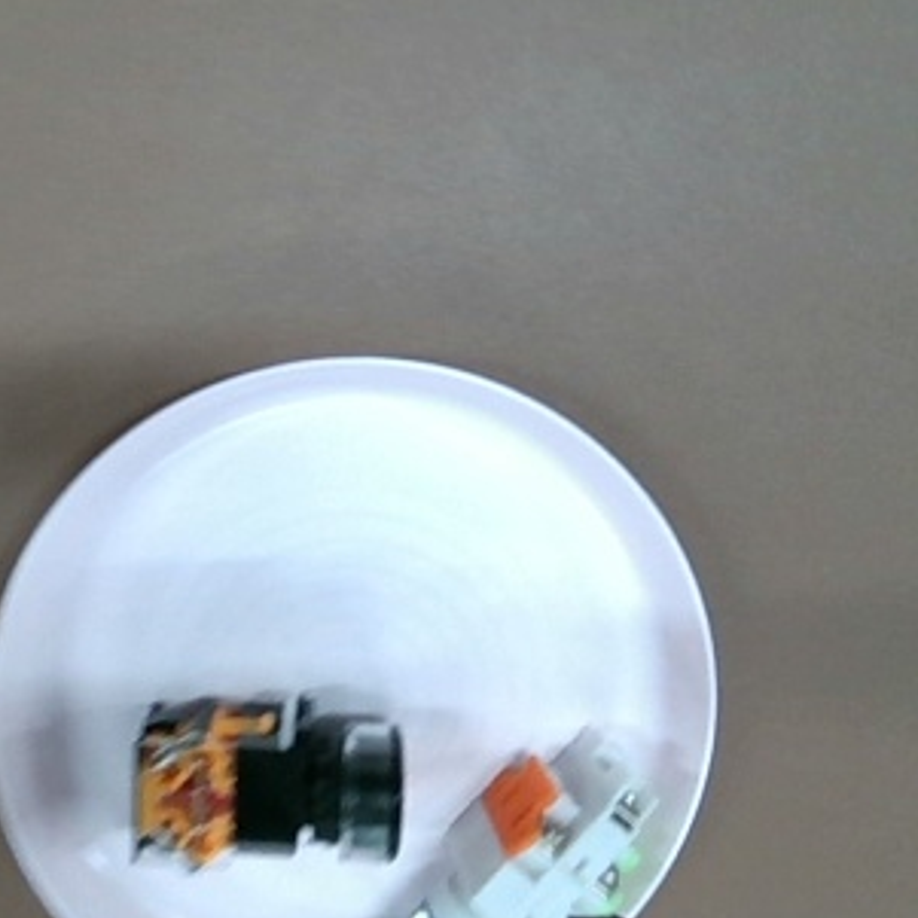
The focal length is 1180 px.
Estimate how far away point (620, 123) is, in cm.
29.0
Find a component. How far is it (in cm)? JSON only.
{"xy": [236, 773], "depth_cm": 28.9}
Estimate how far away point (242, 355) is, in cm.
29.9
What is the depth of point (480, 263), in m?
0.296
